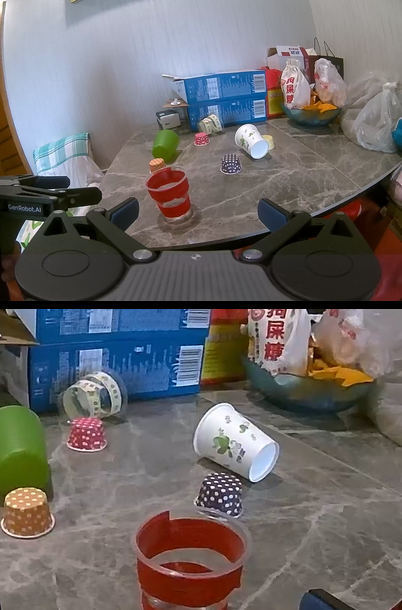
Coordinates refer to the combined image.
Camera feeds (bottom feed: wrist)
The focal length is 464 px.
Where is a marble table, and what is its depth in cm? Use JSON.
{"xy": [365, 507], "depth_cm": 47.7}
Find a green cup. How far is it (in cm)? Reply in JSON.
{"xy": [13, 449], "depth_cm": 41.3}
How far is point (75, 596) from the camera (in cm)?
32.8
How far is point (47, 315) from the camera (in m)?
0.571
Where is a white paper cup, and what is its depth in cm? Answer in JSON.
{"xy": [235, 442], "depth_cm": 49.0}
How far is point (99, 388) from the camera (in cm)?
59.3
